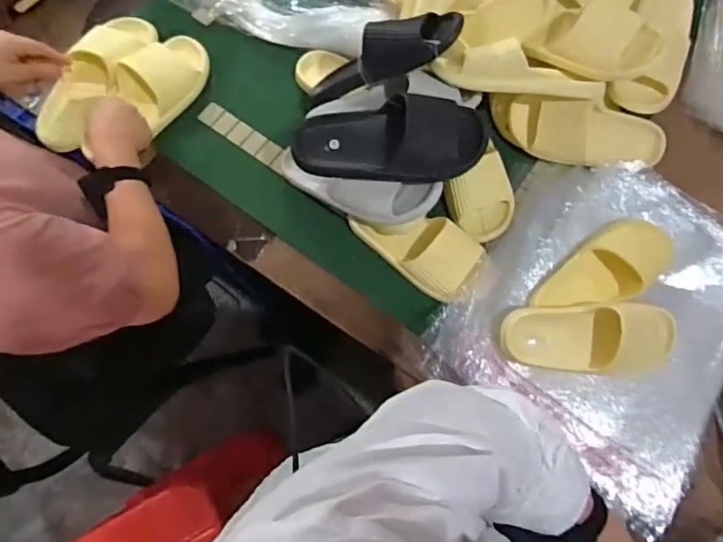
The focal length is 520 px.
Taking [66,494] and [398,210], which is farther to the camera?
[66,494]

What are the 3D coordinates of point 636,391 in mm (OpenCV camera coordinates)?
(382, 167, 694)

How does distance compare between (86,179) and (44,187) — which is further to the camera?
(86,179)

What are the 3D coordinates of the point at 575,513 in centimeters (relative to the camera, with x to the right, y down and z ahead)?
(17.7, 20.0, 42.1)

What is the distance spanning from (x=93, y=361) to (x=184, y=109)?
0.46m

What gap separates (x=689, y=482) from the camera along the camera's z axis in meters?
0.68

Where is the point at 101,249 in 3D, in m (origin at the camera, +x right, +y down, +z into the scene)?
(-0.304, -0.026, 0.641)

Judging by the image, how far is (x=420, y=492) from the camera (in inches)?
9.63

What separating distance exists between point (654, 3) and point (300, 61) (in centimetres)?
57.6

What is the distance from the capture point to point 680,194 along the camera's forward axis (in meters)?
0.76

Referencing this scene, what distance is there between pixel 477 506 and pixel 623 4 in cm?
83.8

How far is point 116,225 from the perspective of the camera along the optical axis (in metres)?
0.70

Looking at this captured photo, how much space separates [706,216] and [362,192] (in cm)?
53.2

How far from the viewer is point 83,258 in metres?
0.62

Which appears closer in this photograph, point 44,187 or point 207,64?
point 44,187

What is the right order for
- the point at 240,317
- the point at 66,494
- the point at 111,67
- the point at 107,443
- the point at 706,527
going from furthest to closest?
the point at 66,494 > the point at 240,317 > the point at 107,443 > the point at 111,67 > the point at 706,527

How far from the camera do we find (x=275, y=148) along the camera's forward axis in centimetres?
84.5

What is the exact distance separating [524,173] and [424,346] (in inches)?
12.63

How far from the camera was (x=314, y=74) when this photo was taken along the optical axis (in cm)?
86.0

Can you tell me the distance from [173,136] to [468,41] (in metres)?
0.49

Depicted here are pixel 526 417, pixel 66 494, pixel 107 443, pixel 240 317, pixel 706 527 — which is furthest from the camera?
pixel 66 494

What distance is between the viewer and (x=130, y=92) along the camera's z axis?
841 millimetres

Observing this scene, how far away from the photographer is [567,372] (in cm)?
69.8
